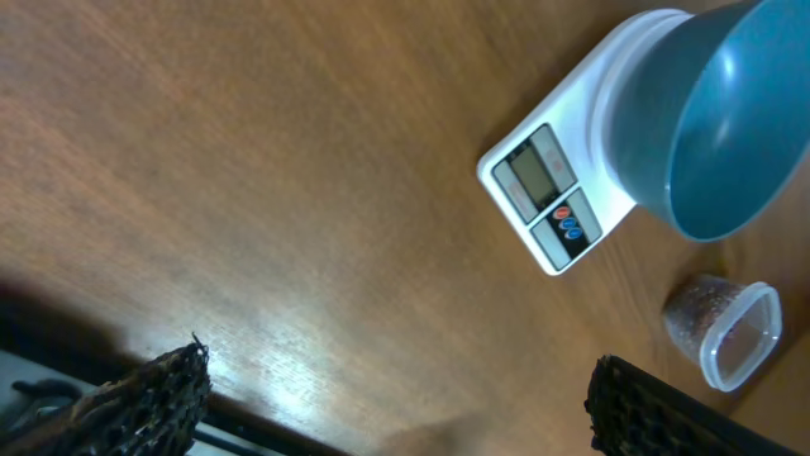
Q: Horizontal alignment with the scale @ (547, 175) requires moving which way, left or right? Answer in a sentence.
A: Relative to my fingers, the scale @ (547, 175) is on my right.
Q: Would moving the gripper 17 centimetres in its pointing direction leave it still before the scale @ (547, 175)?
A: yes
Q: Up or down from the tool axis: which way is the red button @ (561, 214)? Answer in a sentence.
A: In the end effector's frame, the vertical direction toward the red button @ (561, 214) is down.
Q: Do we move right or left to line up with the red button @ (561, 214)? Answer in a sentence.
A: Relative to my fingers, the red button @ (561, 214) is on my right.
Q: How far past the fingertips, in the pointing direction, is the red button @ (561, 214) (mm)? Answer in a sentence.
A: Along the gripper's pointing direction, the red button @ (561, 214) lies ahead of the fingertips by 250 millimetres.
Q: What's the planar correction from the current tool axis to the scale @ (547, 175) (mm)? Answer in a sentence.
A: The sideways and vertical offset from the gripper's axis to the scale @ (547, 175) is 112 millimetres right and 34 millimetres down.
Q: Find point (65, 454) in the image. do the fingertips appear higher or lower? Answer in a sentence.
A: The fingertips are higher in the image.
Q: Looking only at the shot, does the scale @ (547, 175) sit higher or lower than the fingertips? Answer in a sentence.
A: The scale @ (547, 175) is higher in the shot.
